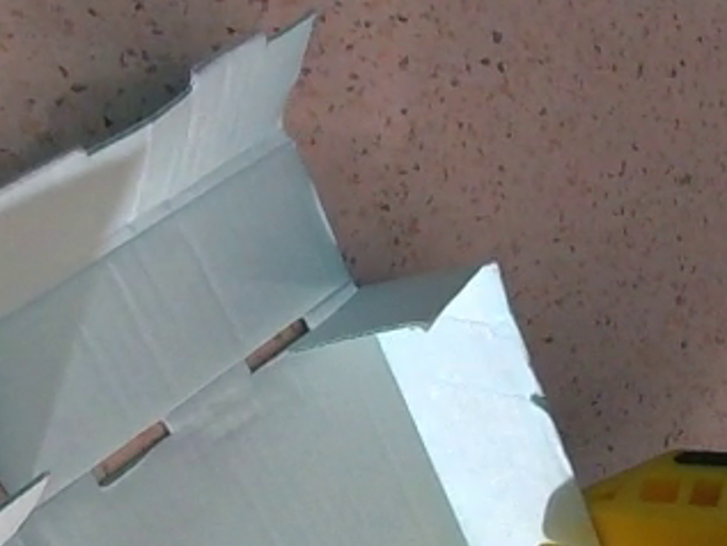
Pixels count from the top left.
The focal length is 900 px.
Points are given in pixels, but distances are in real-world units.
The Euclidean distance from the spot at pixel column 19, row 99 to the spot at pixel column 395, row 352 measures 11.6cm.
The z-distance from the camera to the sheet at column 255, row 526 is 22.2cm.
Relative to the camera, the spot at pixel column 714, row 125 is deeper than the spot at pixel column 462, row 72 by 8.6cm.
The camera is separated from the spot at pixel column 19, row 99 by 18.1cm.
